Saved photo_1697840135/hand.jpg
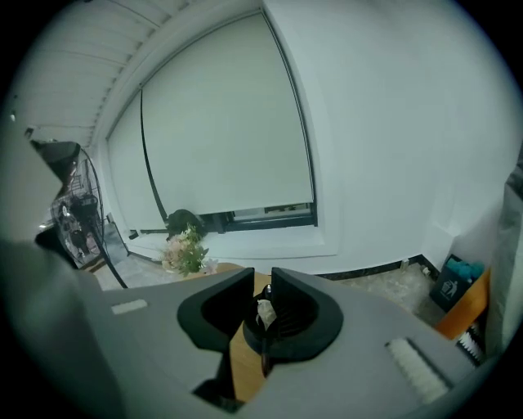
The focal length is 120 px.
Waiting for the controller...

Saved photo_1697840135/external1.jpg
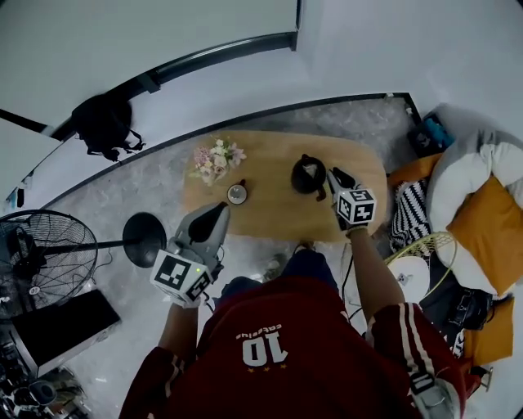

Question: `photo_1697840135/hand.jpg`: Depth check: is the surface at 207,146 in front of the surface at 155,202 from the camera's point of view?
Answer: Yep.

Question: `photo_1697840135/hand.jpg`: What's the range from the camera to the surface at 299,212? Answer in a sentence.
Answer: The surface at 299,212 sits about 46.4in away.

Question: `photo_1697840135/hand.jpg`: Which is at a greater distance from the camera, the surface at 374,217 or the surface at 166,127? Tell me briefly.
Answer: Probably the surface at 166,127.

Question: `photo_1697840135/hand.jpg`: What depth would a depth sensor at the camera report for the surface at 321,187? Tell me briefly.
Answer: About 26.2in from the camera.

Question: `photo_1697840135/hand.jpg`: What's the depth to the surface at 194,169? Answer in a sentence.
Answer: It's about 38.9in away.

